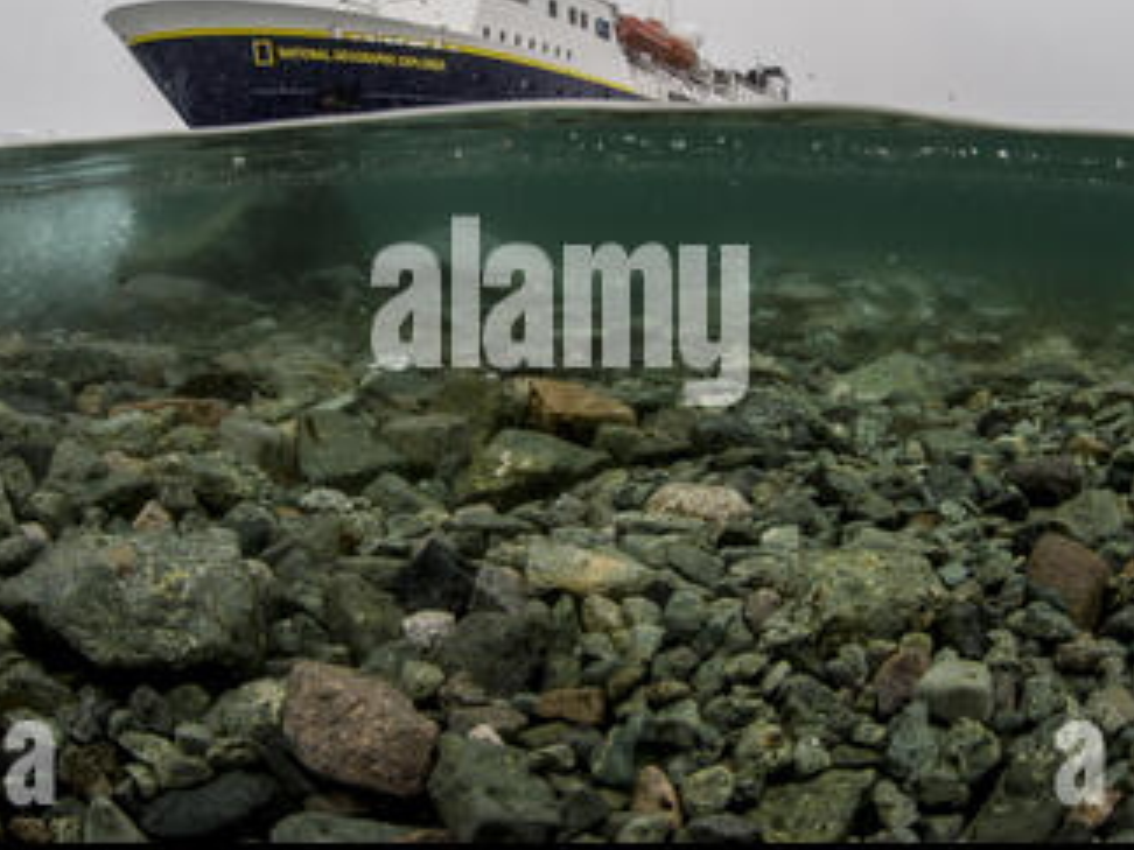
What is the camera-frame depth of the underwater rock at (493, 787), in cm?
241.4
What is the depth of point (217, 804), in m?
2.494
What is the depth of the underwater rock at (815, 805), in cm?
254.7
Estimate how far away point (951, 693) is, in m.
2.770
